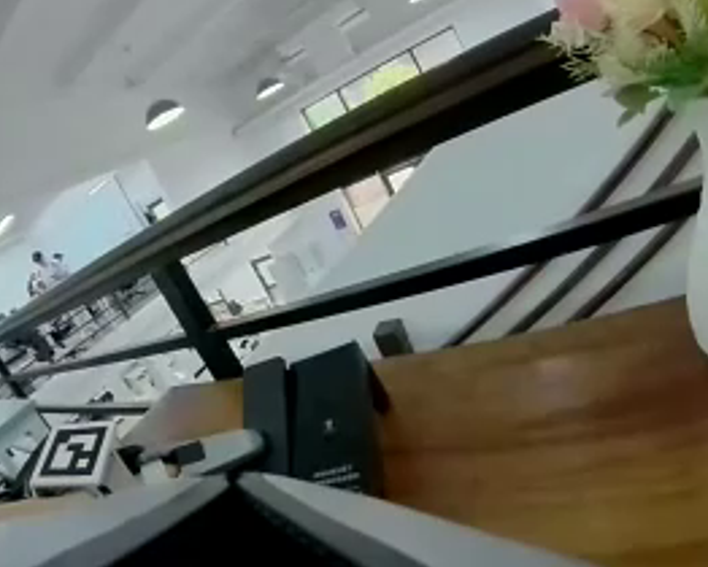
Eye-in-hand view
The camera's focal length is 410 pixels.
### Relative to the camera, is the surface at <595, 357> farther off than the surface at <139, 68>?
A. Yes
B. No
B.

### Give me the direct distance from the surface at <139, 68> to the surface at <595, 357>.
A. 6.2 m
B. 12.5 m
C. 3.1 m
A.

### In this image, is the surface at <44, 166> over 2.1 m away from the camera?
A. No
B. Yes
B.

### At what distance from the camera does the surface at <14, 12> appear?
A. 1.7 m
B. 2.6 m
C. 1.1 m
B.

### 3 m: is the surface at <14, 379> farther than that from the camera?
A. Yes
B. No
B.

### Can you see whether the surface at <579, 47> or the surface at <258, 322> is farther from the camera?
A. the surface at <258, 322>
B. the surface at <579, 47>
A.

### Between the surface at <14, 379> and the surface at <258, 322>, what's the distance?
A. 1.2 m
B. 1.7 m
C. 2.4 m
B.

